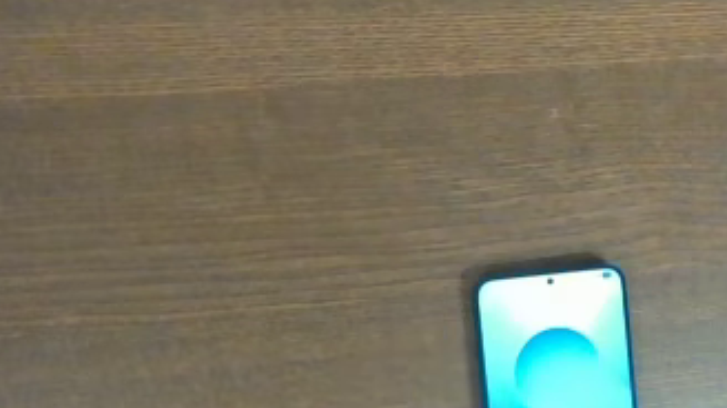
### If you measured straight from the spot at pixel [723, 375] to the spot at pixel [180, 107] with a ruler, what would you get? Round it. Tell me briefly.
30 cm or so.

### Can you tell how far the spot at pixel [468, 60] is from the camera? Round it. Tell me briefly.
Depth: 36 cm.

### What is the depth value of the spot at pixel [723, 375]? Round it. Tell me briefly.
Roughly 35 cm.

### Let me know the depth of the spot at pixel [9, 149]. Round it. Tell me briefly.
Around 35 cm.

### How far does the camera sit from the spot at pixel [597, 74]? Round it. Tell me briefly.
Depth: 36 cm.

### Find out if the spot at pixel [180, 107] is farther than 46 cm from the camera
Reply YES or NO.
NO

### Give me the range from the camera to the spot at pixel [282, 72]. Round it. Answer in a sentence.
The depth is 36 cm.

